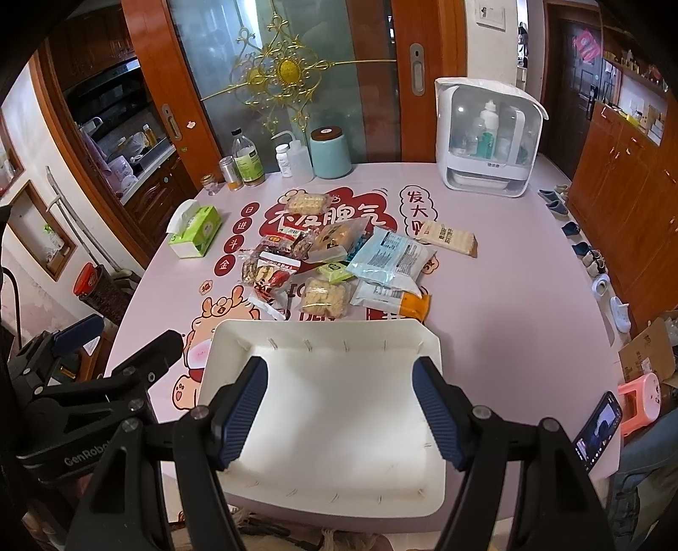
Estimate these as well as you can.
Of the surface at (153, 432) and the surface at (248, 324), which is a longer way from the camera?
the surface at (248, 324)
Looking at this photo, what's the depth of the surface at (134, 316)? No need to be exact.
51 cm
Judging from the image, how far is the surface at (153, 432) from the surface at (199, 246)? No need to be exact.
59 cm
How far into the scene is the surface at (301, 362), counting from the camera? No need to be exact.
40 cm
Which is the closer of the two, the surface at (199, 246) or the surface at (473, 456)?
the surface at (473, 456)
